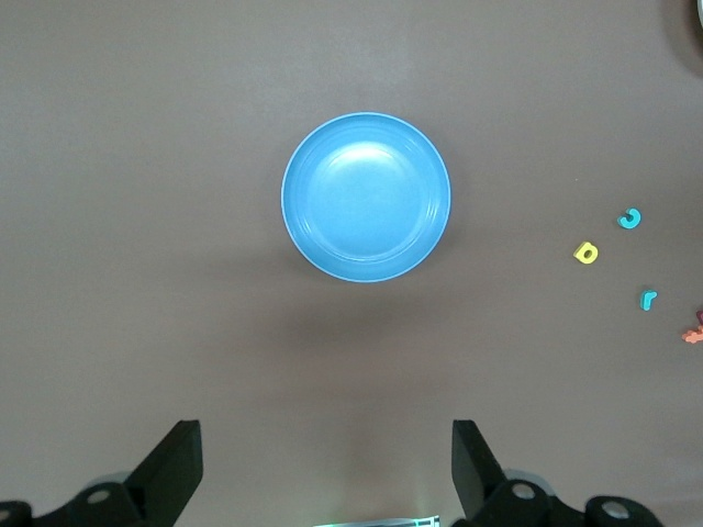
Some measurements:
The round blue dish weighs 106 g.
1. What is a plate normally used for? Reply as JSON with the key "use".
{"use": "serving and eating food"}
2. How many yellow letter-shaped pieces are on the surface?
Just one
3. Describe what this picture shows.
A round blue plate sits on a plain grey-brown surface with a few small colourful pieces to its right and two black gripper fingers at the bottom.
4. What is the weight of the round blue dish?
The round blue dish weighs 106 g.
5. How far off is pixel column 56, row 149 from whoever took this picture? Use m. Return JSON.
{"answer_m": 0.493}
